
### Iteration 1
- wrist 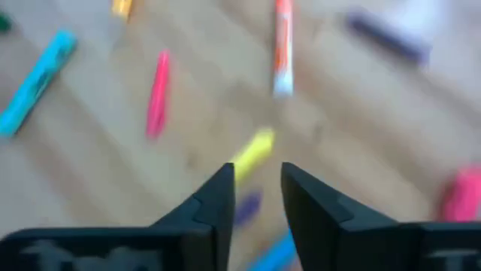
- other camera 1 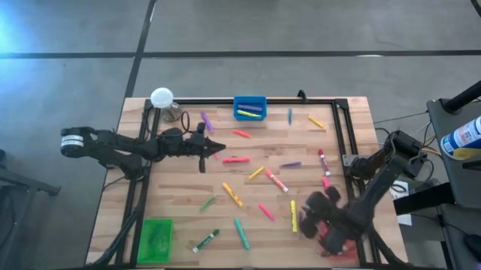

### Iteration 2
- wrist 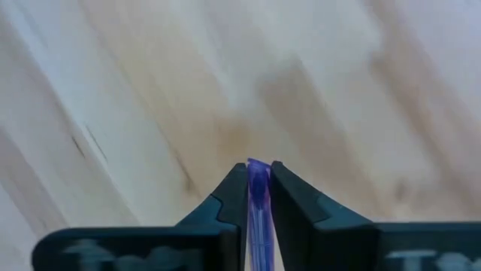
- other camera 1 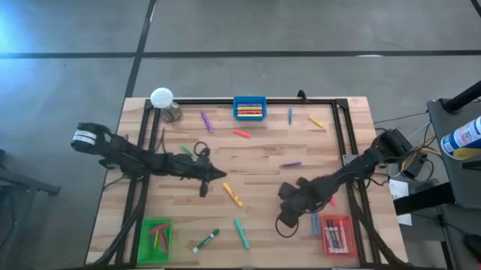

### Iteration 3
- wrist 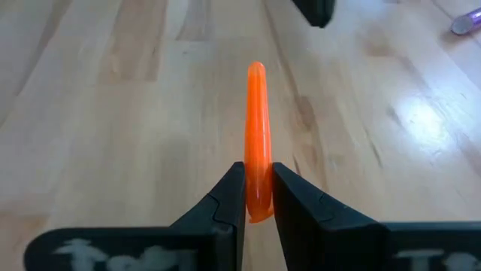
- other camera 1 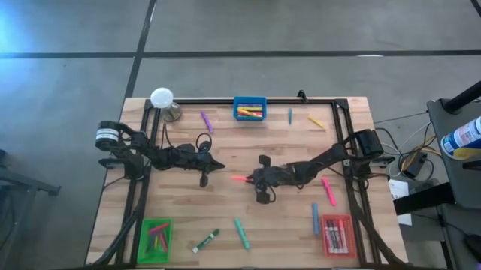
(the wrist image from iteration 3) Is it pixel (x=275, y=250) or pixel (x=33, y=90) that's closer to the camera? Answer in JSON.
{"answer": "pixel (x=275, y=250)"}
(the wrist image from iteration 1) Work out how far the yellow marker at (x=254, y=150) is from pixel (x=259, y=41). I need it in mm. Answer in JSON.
{"answer_mm": 120}
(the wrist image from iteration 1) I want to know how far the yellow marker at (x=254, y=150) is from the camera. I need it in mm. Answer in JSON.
{"answer_mm": 221}
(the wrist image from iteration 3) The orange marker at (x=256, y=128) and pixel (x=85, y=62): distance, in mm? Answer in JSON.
{"answer_mm": 148}
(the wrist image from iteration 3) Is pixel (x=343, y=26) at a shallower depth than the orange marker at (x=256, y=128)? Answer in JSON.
{"answer": false}
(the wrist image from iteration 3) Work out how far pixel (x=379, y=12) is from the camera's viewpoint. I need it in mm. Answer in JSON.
{"answer_mm": 264}
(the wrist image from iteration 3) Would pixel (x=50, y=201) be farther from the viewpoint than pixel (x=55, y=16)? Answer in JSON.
{"answer": false}
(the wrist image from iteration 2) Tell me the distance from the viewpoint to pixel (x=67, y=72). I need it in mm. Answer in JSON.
{"answer_mm": 150}
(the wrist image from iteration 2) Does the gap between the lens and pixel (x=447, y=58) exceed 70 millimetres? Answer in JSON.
{"answer": true}
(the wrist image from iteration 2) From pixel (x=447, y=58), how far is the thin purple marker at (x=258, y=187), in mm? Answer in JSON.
{"answer_mm": 118}
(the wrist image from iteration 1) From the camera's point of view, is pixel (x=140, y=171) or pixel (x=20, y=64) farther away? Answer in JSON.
{"answer": "pixel (x=20, y=64)"}
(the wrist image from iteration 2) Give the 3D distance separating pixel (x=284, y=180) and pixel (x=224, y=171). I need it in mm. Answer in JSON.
{"answer_mm": 65}
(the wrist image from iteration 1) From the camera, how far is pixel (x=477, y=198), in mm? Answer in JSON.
{"answer_mm": 200}
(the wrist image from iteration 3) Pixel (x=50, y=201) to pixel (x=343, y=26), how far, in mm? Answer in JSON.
{"answer_mm": 274}
